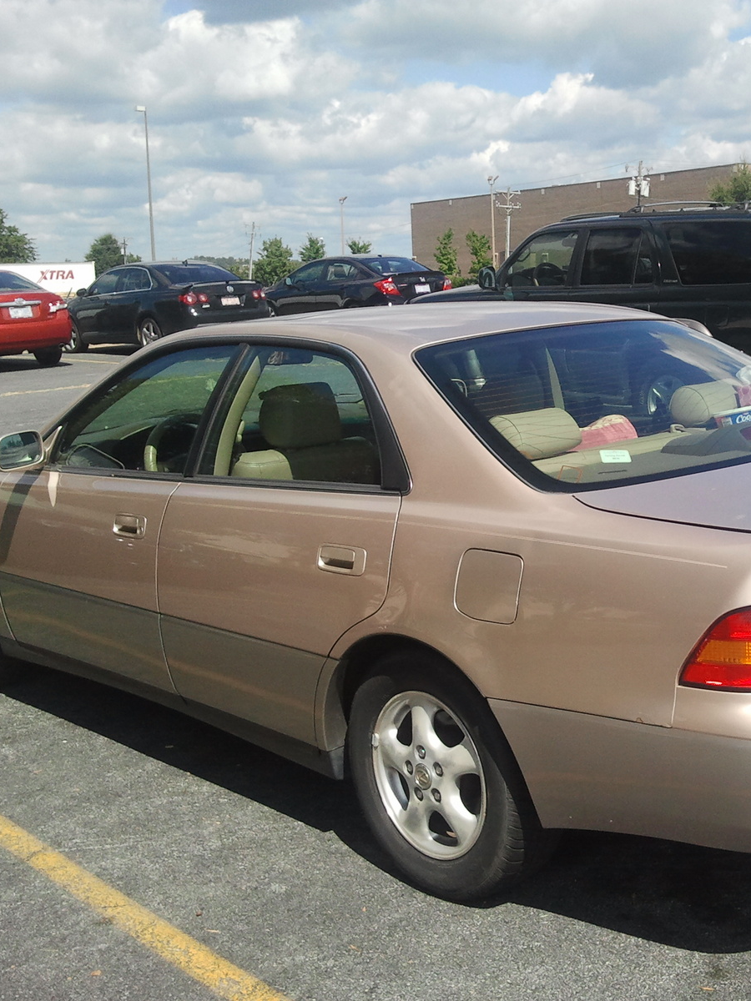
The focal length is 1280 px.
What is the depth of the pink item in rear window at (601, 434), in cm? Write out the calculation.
Edge pixels: (574, 448), (637, 432)
Actual span ≈ 18.4 cm
Span in the image = √((637 - 574)² + (448 - 432)²) = 65 px
Distance = focal length · actual span / span in the image = 1280 · 18.4 / 65 = 362.3 cm
